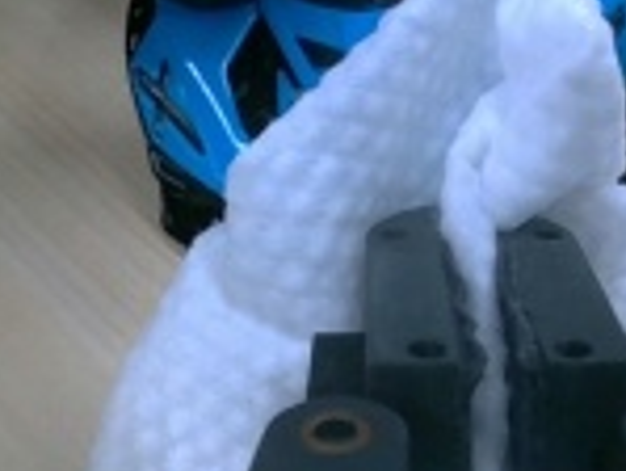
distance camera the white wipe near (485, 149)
8.9 centimeters
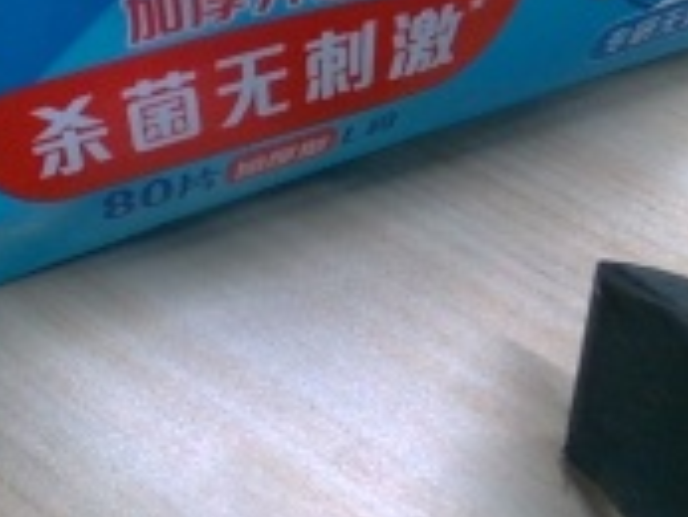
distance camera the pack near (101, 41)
8.1 centimeters
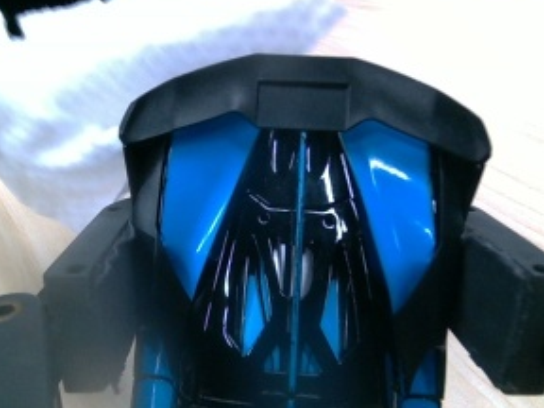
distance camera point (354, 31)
35.4 centimeters
